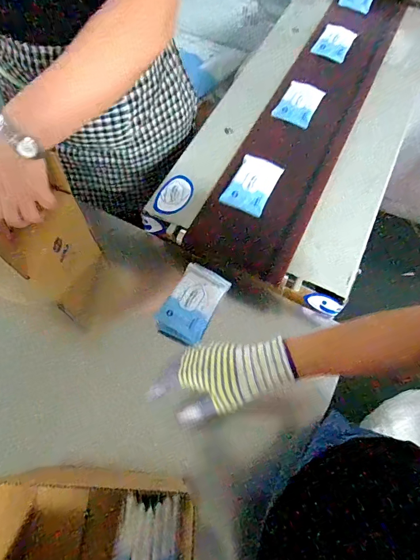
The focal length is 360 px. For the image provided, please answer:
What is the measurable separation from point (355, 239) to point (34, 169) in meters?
0.562

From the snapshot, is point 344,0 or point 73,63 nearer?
point 73,63

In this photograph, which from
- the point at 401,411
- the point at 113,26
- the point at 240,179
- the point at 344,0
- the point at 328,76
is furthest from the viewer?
the point at 344,0

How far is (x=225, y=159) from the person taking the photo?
2.603 ft

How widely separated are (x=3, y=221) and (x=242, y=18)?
1484mm

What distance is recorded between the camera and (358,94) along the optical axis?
3.122 ft

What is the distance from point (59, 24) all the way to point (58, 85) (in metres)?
0.255

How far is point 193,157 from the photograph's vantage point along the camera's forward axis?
0.795m

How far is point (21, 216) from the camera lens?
20.25 inches

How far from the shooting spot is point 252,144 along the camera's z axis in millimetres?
842

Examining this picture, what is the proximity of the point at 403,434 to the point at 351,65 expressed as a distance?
97.9 centimetres

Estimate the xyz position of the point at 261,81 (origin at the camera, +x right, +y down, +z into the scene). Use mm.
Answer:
(136, -526, 960)

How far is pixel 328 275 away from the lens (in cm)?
67.3

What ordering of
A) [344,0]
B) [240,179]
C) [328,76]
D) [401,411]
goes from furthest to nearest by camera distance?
[344,0]
[328,76]
[401,411]
[240,179]

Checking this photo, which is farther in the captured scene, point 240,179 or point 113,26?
point 240,179

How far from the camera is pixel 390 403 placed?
34.11 inches

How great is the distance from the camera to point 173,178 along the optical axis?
0.763 metres

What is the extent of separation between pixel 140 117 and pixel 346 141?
479 millimetres

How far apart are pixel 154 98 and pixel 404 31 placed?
1.082 meters

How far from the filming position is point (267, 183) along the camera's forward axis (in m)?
0.750

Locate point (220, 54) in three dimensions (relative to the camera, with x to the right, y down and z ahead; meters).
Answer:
(0.046, -0.982, 1.575)

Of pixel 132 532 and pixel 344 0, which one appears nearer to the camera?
pixel 132 532

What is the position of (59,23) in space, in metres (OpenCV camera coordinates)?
(-0.251, -0.429, 0.605)
